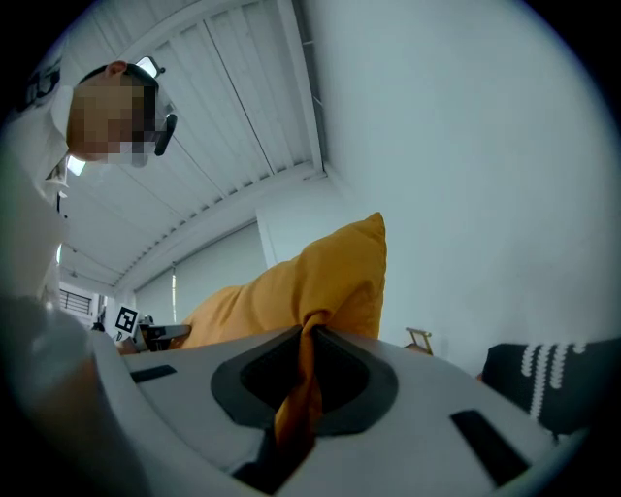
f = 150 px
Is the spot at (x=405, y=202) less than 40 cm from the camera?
No
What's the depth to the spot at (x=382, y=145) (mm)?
729 mm
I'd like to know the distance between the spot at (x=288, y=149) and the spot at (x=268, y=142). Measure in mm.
268 mm
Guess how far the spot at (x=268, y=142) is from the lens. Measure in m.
1.428 m
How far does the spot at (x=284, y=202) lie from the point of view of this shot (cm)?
171.3 cm
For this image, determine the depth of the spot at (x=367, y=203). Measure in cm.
125.8 cm
